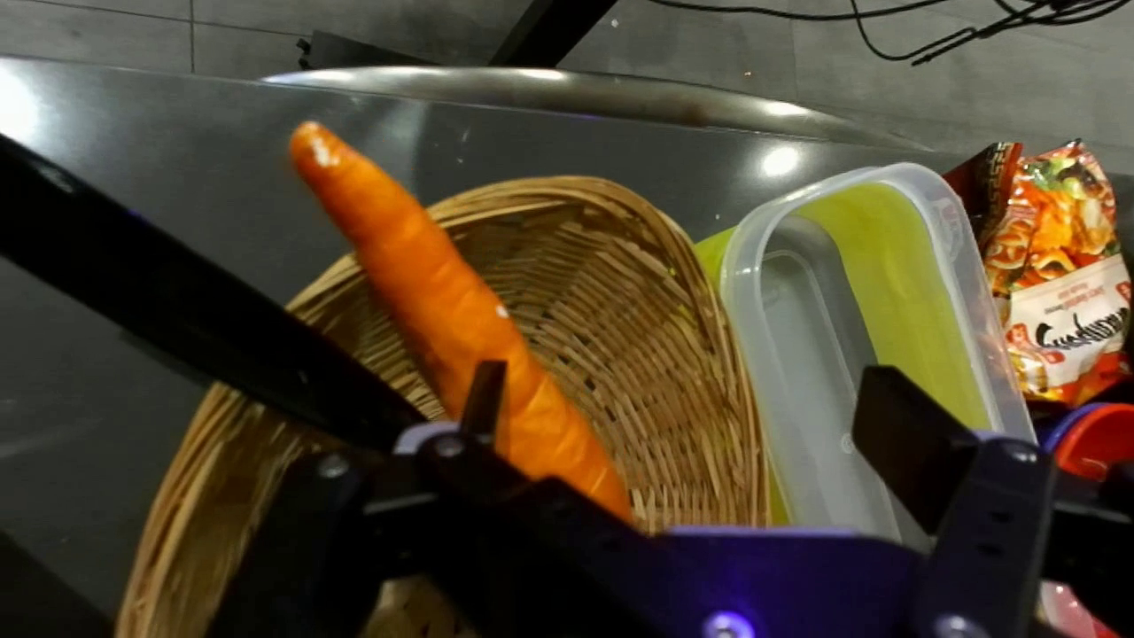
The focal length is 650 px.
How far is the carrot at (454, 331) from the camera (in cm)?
16.1
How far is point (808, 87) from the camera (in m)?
1.53
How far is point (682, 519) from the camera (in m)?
0.23
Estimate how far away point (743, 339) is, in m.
0.22
